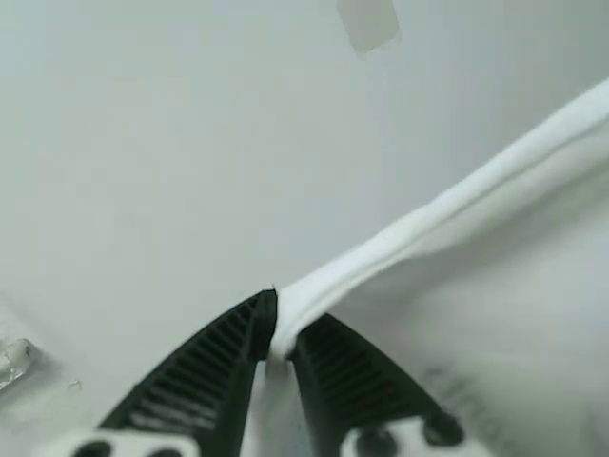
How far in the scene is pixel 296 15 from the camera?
46.6cm

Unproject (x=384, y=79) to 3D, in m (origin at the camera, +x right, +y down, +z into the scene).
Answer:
(0.096, -0.175, 0.501)

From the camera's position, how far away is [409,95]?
51.1 centimetres

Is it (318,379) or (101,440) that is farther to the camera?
(318,379)

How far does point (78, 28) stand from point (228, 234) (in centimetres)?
26.7

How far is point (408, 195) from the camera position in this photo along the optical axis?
552mm

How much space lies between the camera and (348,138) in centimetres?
51.7

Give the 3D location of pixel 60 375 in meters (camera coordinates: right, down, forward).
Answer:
(-0.307, 0.185, 0.546)

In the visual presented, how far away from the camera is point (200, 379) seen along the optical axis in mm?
94

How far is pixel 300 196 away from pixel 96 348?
32.0 centimetres

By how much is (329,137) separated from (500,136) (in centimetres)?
22.0

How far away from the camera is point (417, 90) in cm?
51.1

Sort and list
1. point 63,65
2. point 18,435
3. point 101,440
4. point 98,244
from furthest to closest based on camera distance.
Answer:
point 18,435 > point 98,244 > point 63,65 > point 101,440

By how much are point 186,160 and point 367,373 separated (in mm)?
432

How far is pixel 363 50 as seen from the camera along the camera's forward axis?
487mm

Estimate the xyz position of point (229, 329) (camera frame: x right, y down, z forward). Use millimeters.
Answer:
(-19, 26, 113)

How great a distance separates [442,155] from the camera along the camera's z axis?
21.32 inches

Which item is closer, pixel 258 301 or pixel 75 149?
pixel 258 301

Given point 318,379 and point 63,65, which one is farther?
point 63,65

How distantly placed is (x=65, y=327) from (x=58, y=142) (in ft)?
0.738

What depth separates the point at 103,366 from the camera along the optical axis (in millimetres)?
555

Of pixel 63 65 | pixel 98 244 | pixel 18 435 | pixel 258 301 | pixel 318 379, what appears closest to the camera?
pixel 318 379

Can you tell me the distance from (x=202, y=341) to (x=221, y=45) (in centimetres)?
42.6
